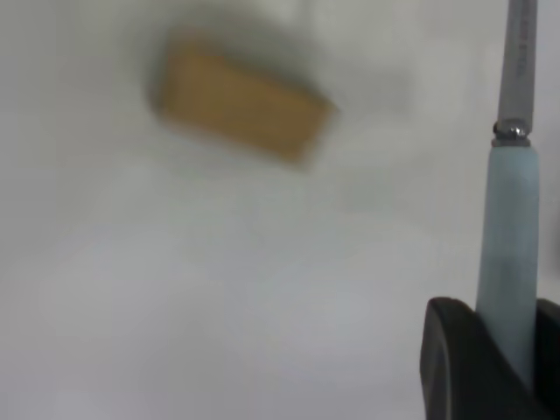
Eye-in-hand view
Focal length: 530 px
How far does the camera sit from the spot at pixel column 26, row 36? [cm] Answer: Estimated at 19.4 cm.
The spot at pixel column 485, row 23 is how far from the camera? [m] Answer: Maybe 0.233 m.
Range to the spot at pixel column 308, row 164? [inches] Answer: It's roughly 9.5 in from the lens.
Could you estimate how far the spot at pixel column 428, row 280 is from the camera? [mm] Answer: It's roughly 290 mm from the lens.
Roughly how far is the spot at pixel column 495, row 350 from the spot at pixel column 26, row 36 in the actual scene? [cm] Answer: Just about 18.5 cm.
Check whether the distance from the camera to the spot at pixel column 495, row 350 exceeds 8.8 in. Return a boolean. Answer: False
